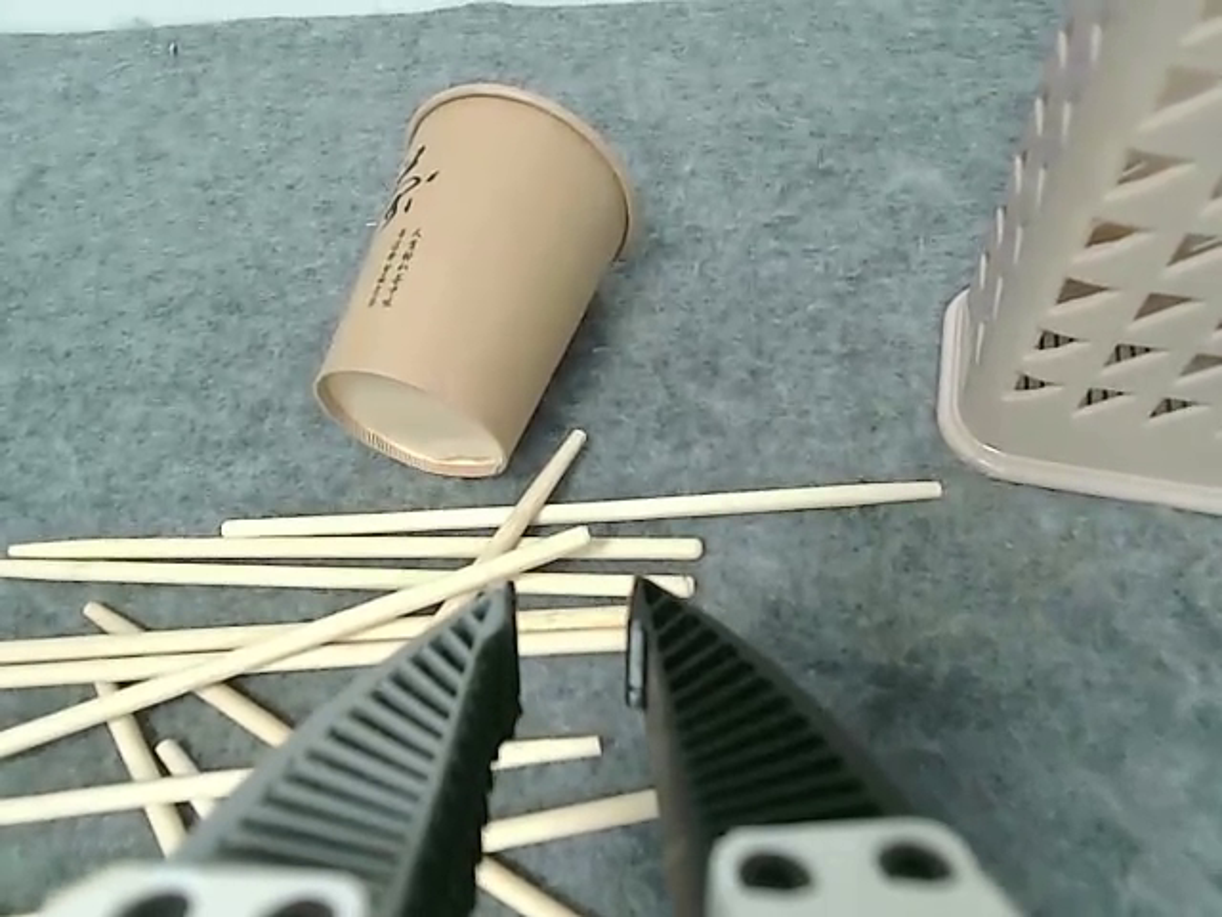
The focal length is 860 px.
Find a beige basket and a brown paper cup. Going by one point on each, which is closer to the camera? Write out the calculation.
Beige basket: pixel (1079, 383), depth ≈ 18.4 cm
Brown paper cup: pixel (506, 218), depth ≈ 20.9 cm
Depths: 18.4 < 20.9
Closer: beige basket
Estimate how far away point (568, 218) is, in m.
0.216
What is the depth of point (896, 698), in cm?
19.2
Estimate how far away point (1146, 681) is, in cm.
18.7
